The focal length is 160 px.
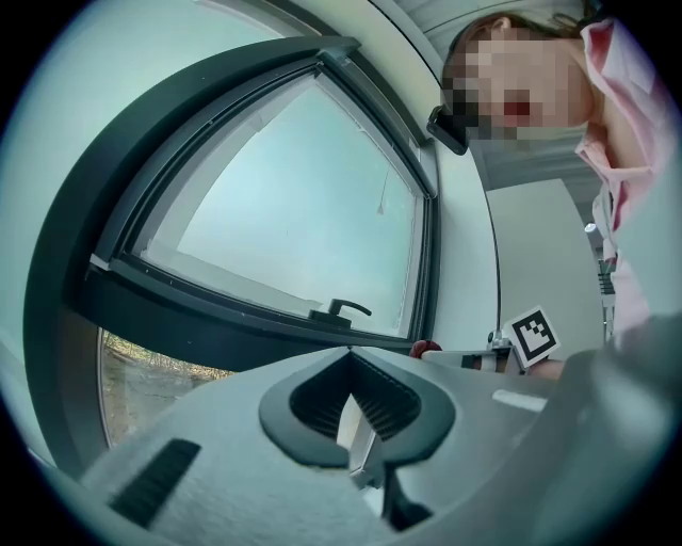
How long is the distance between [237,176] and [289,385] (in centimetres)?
36.3

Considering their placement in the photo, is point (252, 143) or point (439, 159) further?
point (439, 159)

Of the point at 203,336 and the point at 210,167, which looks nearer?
the point at 203,336

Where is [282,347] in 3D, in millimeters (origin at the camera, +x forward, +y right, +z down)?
(247, -103, 129)

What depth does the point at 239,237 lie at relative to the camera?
0.268 m

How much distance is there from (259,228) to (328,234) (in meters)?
0.172

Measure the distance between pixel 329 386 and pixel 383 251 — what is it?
528mm

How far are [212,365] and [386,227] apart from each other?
0.620m

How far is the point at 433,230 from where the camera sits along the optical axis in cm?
72.4

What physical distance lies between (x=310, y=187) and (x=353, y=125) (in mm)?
400

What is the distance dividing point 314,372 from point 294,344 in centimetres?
21.4

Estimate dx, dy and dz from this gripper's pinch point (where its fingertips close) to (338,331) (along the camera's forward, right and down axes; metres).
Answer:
(0.226, -0.021, 0.078)

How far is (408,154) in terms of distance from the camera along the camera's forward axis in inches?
23.26

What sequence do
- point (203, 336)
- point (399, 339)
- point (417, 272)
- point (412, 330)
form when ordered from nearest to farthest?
1. point (203, 336)
2. point (399, 339)
3. point (412, 330)
4. point (417, 272)

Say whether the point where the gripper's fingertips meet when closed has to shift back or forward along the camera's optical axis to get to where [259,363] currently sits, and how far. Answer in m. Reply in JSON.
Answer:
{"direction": "forward", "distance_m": 0.108}

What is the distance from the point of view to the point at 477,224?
1.999 feet

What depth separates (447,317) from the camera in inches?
22.92

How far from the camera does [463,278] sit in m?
0.589

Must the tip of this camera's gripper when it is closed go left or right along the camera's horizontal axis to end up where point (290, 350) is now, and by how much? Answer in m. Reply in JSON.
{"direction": "left", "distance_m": 0.102}

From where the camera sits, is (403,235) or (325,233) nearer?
(325,233)

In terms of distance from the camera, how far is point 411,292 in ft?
2.121

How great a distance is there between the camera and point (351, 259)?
1.503ft

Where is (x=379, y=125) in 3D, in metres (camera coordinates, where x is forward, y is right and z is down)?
(0.495, 0.137, -0.565)

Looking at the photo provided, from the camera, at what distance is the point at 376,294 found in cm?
53.2

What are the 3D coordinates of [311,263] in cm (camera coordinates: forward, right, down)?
(37.1, -7.6, -1.5)

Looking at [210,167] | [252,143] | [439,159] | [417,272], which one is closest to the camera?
[210,167]

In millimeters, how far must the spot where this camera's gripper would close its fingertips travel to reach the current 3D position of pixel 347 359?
15
